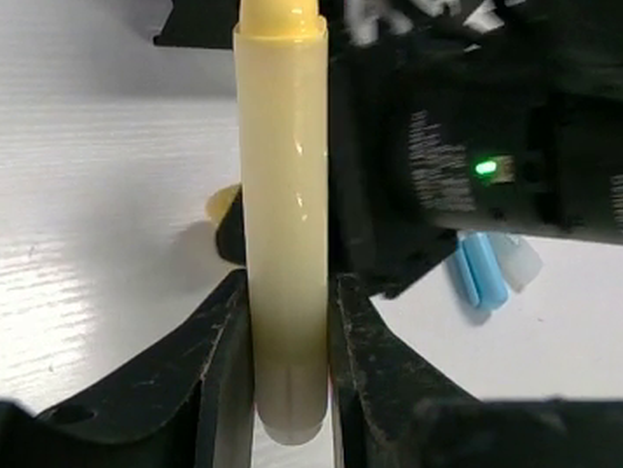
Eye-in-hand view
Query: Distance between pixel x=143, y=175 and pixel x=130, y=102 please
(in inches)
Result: 1.6 in.
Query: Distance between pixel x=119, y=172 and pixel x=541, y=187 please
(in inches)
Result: 7.7 in.
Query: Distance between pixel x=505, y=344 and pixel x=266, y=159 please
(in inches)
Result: 11.9 in.
